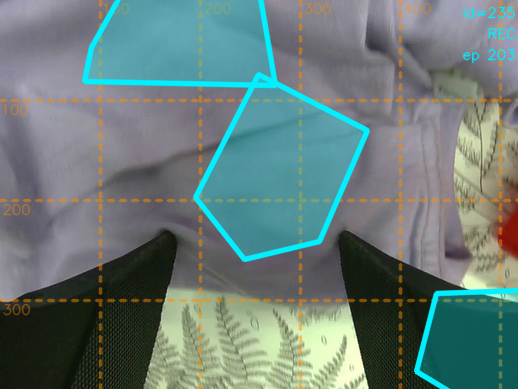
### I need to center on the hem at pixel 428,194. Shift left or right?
right

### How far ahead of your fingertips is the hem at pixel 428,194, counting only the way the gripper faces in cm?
1.2 cm

